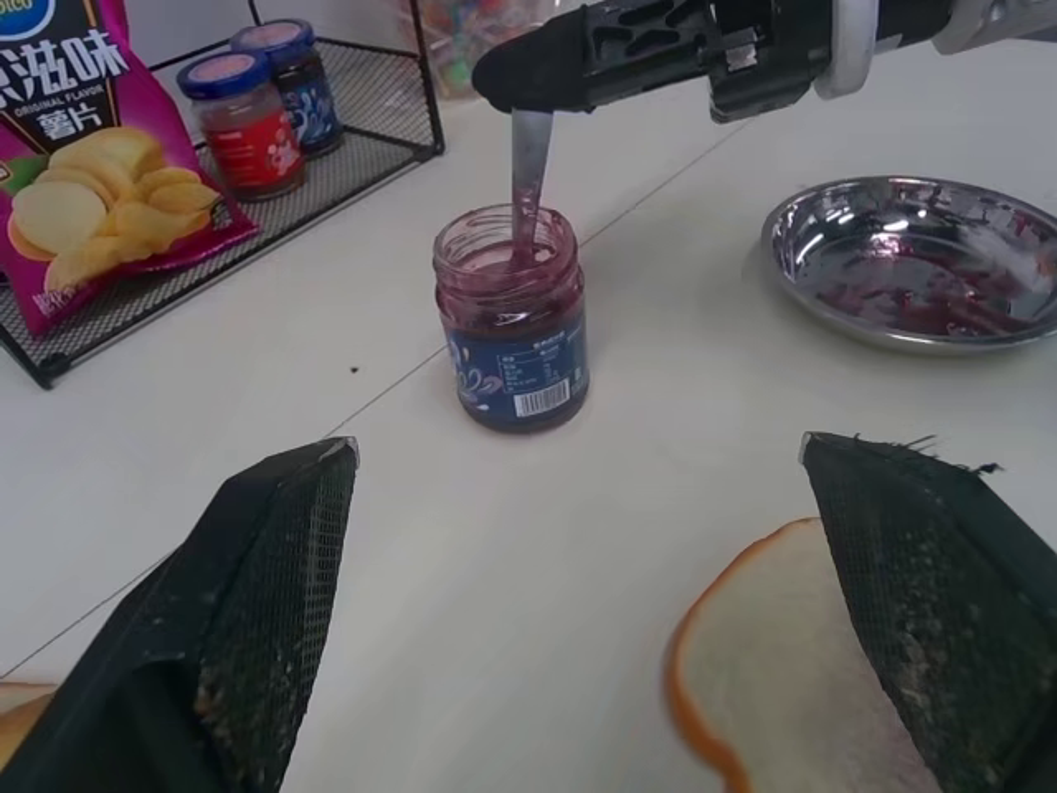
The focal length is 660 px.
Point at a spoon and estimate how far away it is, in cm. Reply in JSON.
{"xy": [529, 184], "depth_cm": 23.5}
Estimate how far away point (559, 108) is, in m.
0.211
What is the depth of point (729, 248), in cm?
35.9
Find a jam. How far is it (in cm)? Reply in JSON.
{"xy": [514, 322], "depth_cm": 23.4}
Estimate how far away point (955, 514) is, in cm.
6.7
